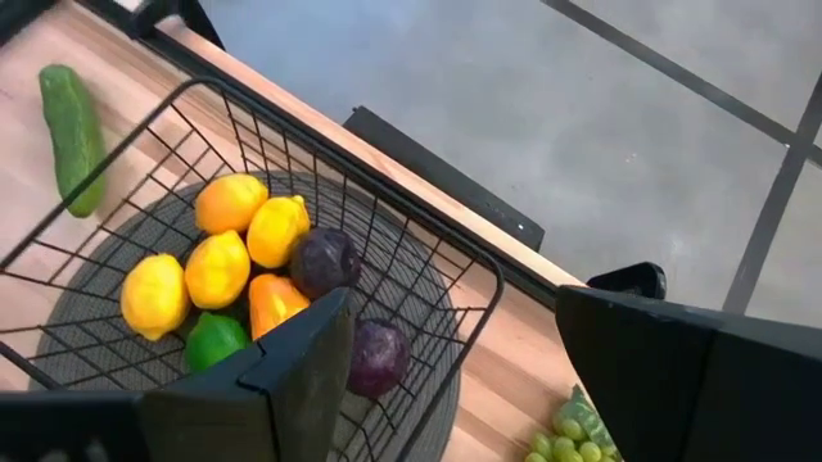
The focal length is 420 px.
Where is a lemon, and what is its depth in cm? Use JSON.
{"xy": [152, 297], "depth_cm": 33.9}
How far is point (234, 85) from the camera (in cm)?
44.0
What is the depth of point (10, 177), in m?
0.412
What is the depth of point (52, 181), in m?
0.415
